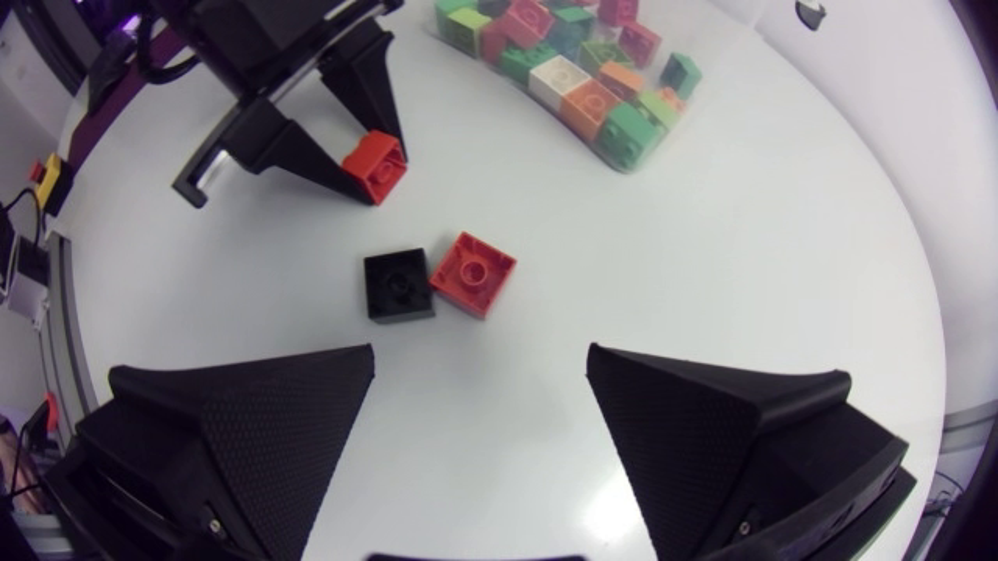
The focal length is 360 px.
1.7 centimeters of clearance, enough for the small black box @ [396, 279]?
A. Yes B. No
B. No
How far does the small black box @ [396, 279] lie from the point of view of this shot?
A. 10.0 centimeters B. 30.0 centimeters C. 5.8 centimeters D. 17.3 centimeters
D. 17.3 centimeters
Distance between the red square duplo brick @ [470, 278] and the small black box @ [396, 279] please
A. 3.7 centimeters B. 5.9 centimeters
A. 3.7 centimeters
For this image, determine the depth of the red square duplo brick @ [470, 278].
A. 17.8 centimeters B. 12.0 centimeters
A. 17.8 centimeters
